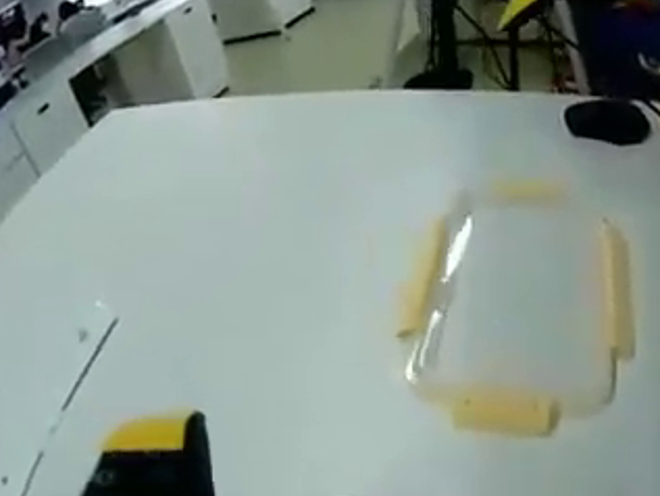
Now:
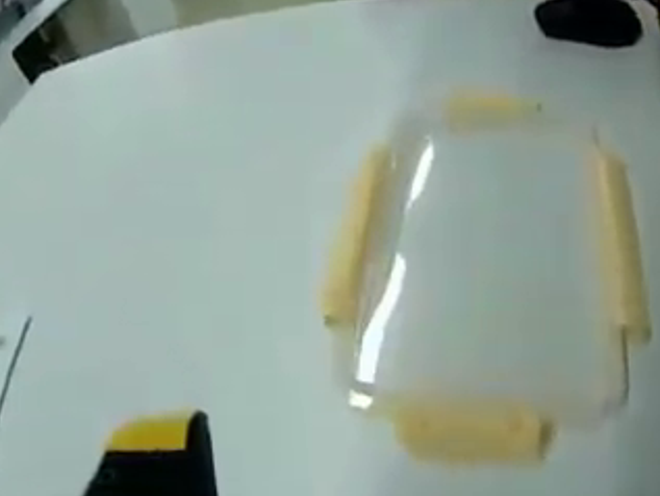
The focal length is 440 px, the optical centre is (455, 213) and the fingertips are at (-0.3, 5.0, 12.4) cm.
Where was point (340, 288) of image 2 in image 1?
[414, 313]
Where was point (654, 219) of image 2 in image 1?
[648, 280]
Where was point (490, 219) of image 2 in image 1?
[520, 272]
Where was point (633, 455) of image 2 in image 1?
[617, 436]
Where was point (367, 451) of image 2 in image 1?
[420, 425]
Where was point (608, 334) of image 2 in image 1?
[602, 352]
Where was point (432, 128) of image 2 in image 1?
[478, 203]
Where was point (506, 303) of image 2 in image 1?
[530, 328]
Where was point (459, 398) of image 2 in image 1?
[492, 389]
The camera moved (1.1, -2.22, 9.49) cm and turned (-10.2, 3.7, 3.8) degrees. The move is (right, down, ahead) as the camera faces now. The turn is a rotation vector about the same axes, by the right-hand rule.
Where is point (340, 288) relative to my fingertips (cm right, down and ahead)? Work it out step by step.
Match in image 1: (414, 313)
Lens distortion: small
Without the rotation = (414, 313) rotated by (10.2, -3.7, -3.8) degrees = (390, 237)
Shift in y = 237 - 288 = -51 px
Pixels from centre = 237 - 213 = 24 px
Depth = (focal length × move down - pixels from centre × move ahead) / shift = (440 × (-2.22) - 24 × 9.49) / (-51) = (-976.8 - 227.76) / (-51) = -1204.56 / (-51) = 23.6 cm
Right of the camera ≈ -6.4 cm
Down from the camera ≈ 4.2 cm
Offset = (right, down, depth) - fingertips = (-6.4, 4.2, 23.6) - (-0.3, 5.0, 12.4) = (-6.1, -0.8, 11.2) cm
Between the fingers? no
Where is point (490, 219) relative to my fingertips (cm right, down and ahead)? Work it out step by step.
Match in image 1: (520, 272)
Lens distortion: small
Without the rotation = (520, 272) rotated by (10.2, -3.7, -3.8) degrees = (492, 190)
Shift in y = 190 - 219 = -29 px
Pixels from centre = 190 - 213 = -23 px
Depth = (focal length × move down - pixels from centre × move ahead) / shift = (440 × (-2.22) - (-23) × 9.49) / (-29) = (-976.8 - (-218.27)) / (-29) = -758.53 / (-29) = 26.2 cm
Right of the camera = (x - centre x) × depth / focal length = (490 - 455) × 26.2 / 440 = 2.1 cm
Down from the camera = (y - centre y) × depth / focal length = (219 - 213) × 26.2 / 440 = 0.4 cm
Offset = (right, down, depth) - fingertips = (2.1, 0.4, 26.2) - (-0.3, 5.0, 12.4) = (2.4, -4.6, 13.8) cm
Between the fingers? no
